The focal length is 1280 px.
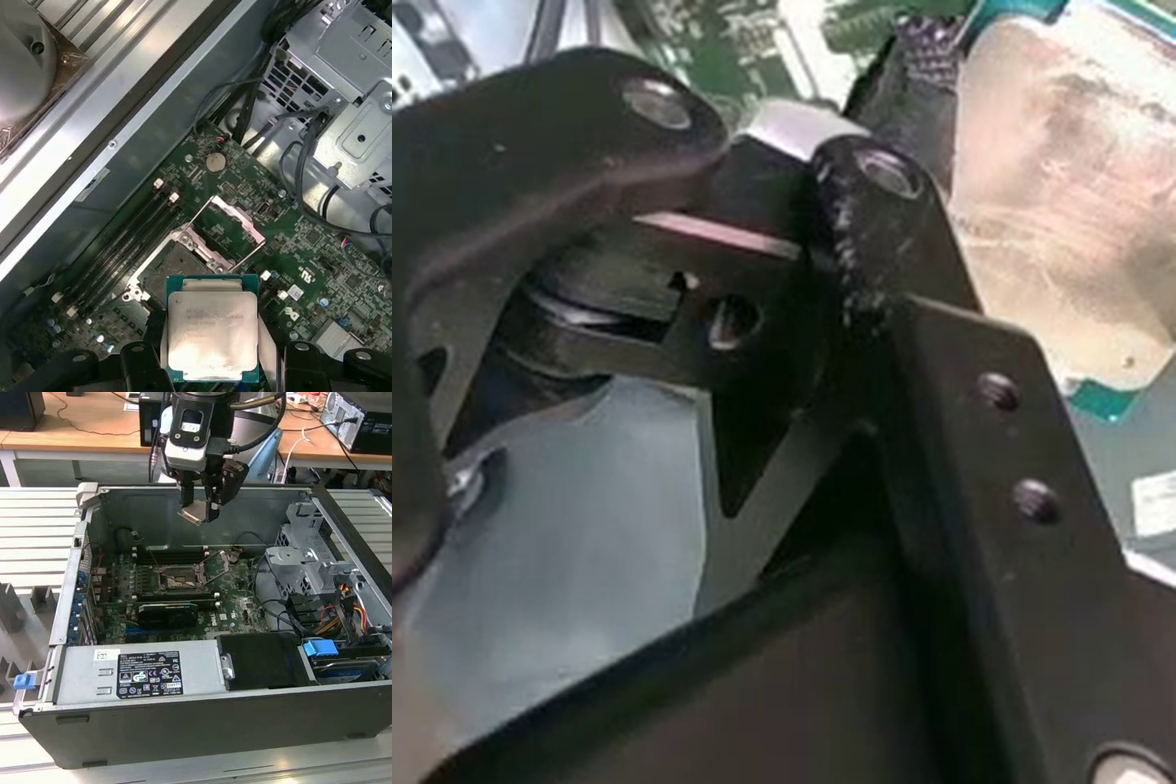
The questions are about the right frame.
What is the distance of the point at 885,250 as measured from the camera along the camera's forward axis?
0.101 meters

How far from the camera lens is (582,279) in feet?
0.342

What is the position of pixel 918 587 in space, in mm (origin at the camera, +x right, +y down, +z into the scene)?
(8, 11, 76)

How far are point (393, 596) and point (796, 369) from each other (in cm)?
4.9

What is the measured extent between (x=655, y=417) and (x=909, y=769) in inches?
11.90

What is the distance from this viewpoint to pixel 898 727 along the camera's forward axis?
0.070 m

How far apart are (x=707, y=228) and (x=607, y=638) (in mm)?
207

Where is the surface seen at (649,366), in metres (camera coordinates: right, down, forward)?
(-0.011, -0.002, 0.108)

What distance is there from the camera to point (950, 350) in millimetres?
88

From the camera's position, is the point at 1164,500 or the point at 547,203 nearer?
the point at 547,203

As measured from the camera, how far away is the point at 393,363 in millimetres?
74

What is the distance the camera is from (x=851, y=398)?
0.092m

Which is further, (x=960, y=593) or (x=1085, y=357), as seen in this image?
(x=1085, y=357)

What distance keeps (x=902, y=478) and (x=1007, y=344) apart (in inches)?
0.63

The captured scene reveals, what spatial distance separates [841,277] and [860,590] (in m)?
0.030

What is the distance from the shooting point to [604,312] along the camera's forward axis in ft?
0.349

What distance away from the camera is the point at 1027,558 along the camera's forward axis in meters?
0.074

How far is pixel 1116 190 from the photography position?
14.0 centimetres

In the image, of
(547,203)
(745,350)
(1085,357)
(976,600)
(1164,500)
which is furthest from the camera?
(1164,500)

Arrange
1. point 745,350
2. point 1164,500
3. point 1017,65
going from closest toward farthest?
1. point 745,350
2. point 1017,65
3. point 1164,500

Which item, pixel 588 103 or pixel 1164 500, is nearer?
pixel 588 103

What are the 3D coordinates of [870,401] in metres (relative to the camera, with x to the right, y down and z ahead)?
(0.006, 0.001, 0.089)

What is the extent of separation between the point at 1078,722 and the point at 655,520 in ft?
0.880
